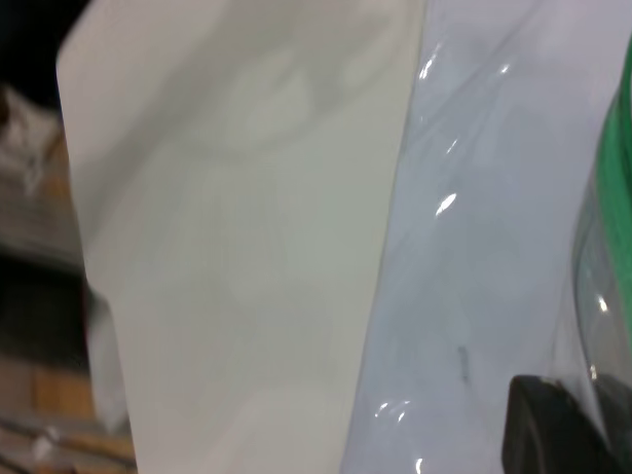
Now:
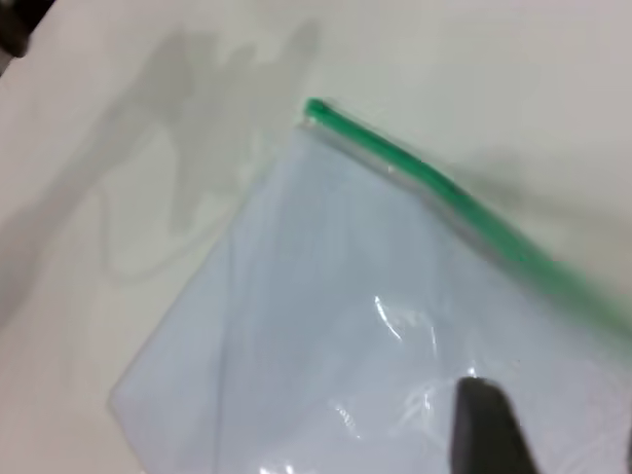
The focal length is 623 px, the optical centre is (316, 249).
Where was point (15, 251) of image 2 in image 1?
[142, 110]
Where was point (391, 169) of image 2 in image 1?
out of view
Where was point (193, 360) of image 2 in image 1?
[333, 214]
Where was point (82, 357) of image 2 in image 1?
[209, 214]
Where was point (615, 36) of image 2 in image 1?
out of view
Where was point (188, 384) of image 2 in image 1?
[326, 240]
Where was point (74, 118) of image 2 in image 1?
out of view
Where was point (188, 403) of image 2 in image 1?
[326, 260]
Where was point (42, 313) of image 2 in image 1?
[168, 171]
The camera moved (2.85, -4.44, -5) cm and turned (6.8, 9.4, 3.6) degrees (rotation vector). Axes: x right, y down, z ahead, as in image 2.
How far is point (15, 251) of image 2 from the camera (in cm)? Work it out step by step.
Same point in image 1: (142, 110)
Lens distortion: small
Corrected for the turn = (142, 110) rotated by (-6.8, -9.4, -3.6) degrees = (23, 195)
Disparity in y = 195 - 251 = -56 px
Pixels from centre = 195 - 249 = -54 px
Depth = (focal length · move down - pixels from centre · move ahead) / disparity = (623 · (-4.44) - (-54) · (-5)) / (-56) = (-2766.12 - 270) / (-56) = -3036.12 / (-56) = 54.2 cm
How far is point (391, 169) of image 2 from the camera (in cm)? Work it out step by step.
Same point in image 1: out of view, so can't triangulate
Depth by eye ≈ 32.5 cm
